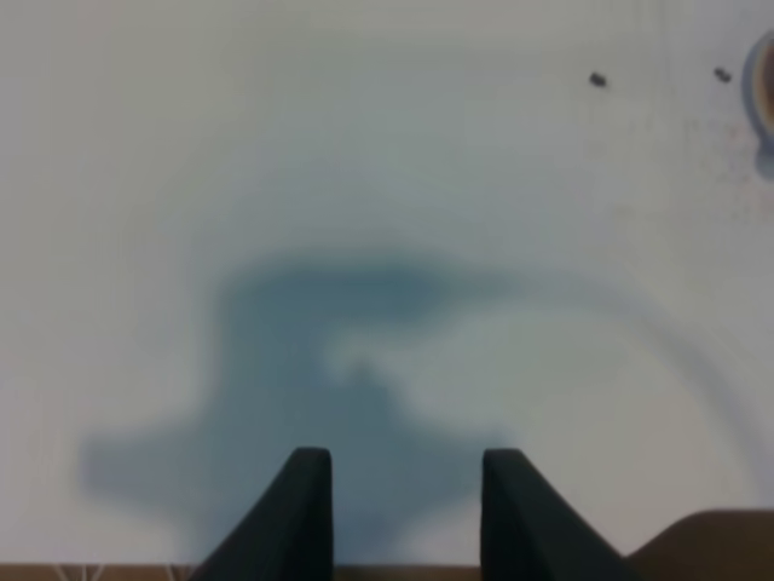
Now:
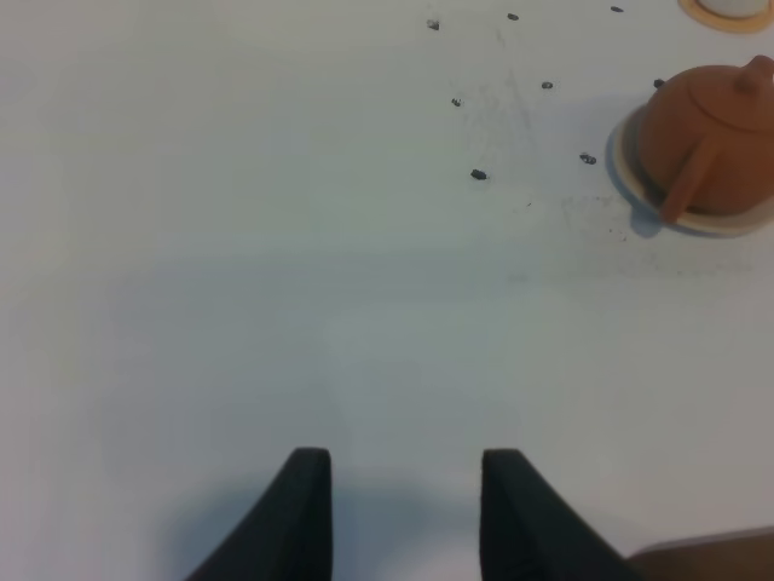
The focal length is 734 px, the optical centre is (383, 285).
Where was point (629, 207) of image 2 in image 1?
[757, 141]
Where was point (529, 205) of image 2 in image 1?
[647, 123]
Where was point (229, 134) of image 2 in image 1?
out of view
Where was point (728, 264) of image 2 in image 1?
out of view
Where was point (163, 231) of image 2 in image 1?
[252, 103]
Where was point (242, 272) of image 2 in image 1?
[330, 163]
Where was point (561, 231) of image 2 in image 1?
[678, 160]
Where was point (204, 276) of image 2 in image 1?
[291, 162]
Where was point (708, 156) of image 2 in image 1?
out of view
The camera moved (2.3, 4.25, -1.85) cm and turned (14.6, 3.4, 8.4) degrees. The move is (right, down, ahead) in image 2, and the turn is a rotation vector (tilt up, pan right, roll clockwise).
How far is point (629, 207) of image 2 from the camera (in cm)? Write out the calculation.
In image 1: (757, 141)
Lens distortion: small
With the camera's turn undone = (757, 141) rotated by (-14.6, -3.4, -8.4) degrees = (685, 283)
Disparity in y = 283 − 207 = 76 px
Pixels from centre = 283 − 285 = -2 px
Depth = (focal length × move down − pixels from centre × move ahead) / disparity = (734 × 4.25 − (-2) × (-1.85)) / 76 = (3119.5 − 3.7) / 76 = 3115.8 / 76 = 41.0 cm
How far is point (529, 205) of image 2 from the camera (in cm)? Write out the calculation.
In image 1: (647, 123)
Lens distortion: small
With the camera's turn undone = (647, 123) rotated by (-14.6, -3.4, -8.4) degrees = (580, 281)
Disparity in y = 281 − 205 = 76 px
Pixels from centre = 281 − 285 = -4 px
Depth = (focal length × move down − pixels from centre × move ahead) / disparity = (734 × 4.25 − (-4) × (-1.85)) / 76 = (3119.5 − 7.4) / 76 = 3112.1 / 76 = 40.9 cm
